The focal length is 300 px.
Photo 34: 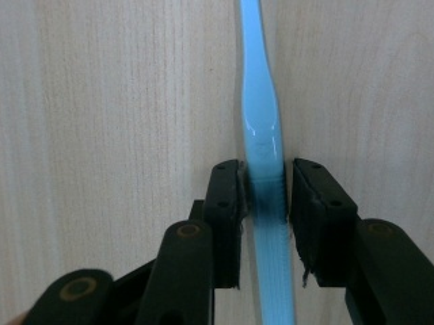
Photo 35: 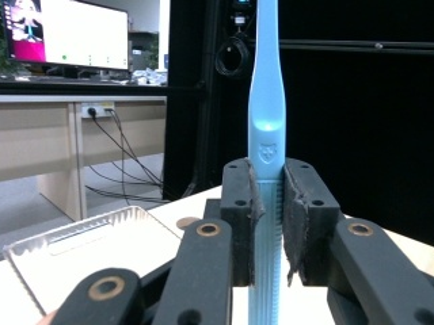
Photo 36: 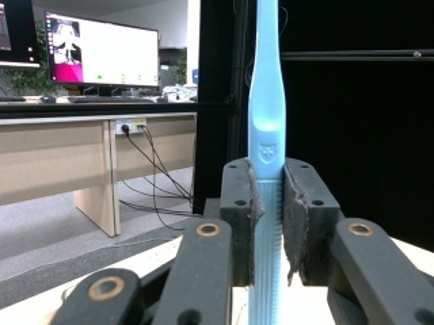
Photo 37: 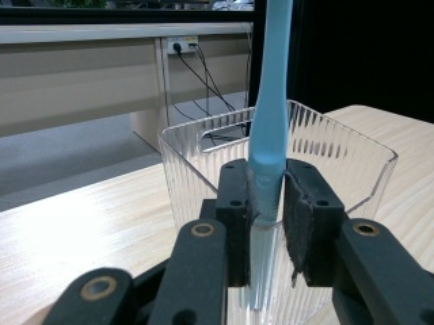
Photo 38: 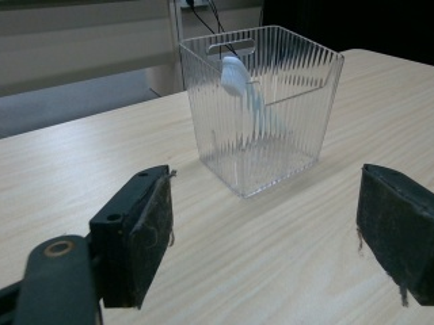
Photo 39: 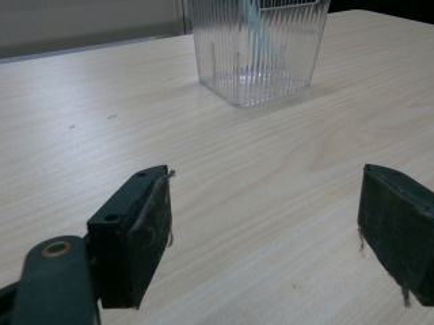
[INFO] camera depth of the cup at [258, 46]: 24.6 centimeters
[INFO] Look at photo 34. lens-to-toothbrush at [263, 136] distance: 10.3 centimeters
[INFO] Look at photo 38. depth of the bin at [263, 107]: 20.8 centimeters
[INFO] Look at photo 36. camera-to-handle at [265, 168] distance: 9.8 centimeters
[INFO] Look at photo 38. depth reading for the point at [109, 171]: 29.7 centimeters
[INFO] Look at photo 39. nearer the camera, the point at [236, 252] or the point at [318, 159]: The point at [236, 252]
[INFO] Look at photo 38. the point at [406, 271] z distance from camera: 7.2 centimeters
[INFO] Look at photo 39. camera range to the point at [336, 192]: 18.5 centimeters
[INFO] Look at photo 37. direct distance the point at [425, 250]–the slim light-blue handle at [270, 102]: 23.2 centimeters
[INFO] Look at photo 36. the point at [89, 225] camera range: 180.8 centimeters
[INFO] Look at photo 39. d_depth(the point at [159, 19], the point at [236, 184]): 129.6 centimeters
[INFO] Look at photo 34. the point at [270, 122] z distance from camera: 10.2 centimeters
